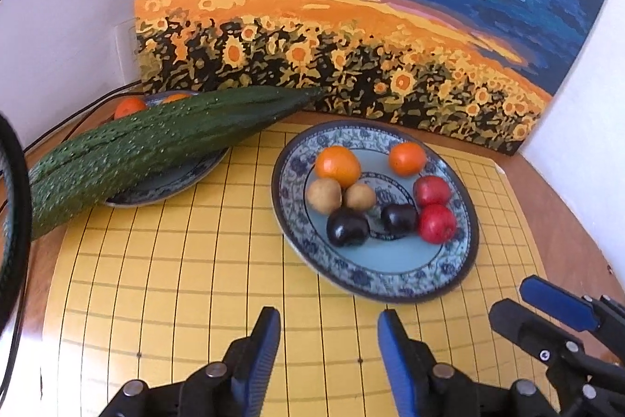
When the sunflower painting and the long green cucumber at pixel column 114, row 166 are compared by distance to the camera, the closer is the long green cucumber.
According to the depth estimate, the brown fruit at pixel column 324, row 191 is 7.6 inches from the camera.
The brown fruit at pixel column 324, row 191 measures 1.0 inches across.
